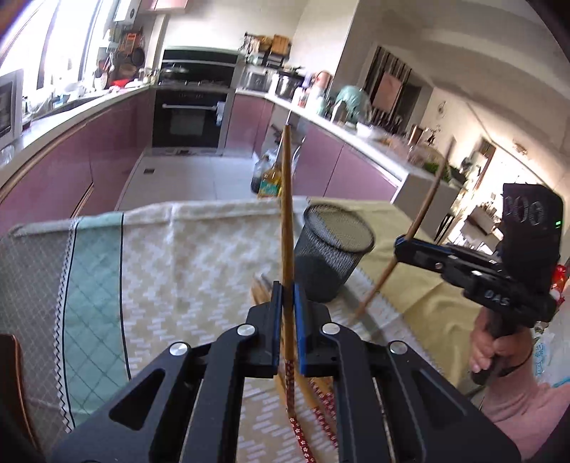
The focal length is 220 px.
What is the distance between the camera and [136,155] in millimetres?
1637

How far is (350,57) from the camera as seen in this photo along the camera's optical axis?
1.35 m

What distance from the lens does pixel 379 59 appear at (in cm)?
245.9

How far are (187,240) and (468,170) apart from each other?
6991 millimetres

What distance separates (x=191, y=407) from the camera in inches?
1.94

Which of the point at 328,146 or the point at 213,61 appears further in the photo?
the point at 213,61

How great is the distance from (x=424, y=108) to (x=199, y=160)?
4460 mm

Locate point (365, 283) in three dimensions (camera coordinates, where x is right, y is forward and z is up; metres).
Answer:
(0.121, 0.316, -0.081)

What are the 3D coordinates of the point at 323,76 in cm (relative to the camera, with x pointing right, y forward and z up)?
(30.0, 143.9, 124.5)

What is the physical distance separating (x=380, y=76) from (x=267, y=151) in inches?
98.81

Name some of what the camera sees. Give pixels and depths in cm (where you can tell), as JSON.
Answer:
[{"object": "teal checked panel", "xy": [93, 285]}, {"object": "cream zigzag-patterned cloth", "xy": [200, 256], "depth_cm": 27.0}]

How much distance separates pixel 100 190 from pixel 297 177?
1.27 m

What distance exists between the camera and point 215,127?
204.5cm

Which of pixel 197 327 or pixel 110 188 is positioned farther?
pixel 110 188

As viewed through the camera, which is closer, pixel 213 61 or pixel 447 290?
pixel 447 290

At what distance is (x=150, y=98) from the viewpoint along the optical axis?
1.52 meters

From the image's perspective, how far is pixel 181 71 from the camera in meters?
1.62

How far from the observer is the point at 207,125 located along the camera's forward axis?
6.554 ft
